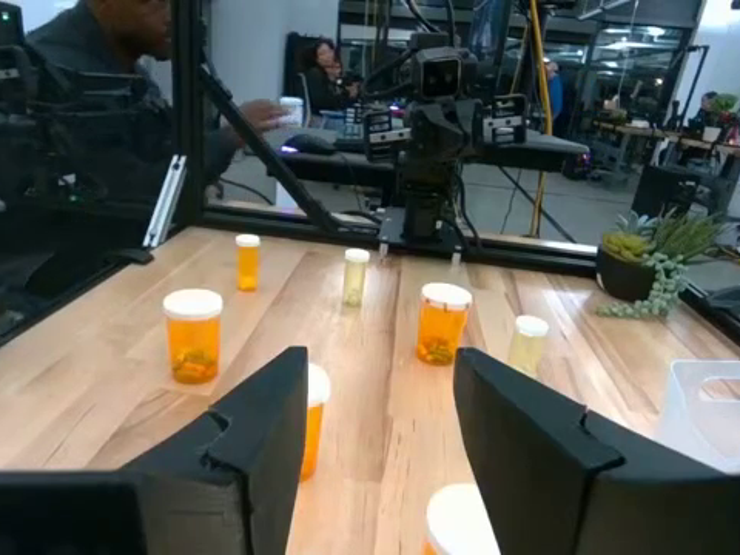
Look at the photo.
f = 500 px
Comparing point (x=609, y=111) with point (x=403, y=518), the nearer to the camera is point (x=403, y=518).
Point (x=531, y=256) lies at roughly 76.0 cm from the camera.
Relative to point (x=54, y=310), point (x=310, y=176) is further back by 64.2 cm.
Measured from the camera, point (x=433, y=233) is 76.8 cm away.
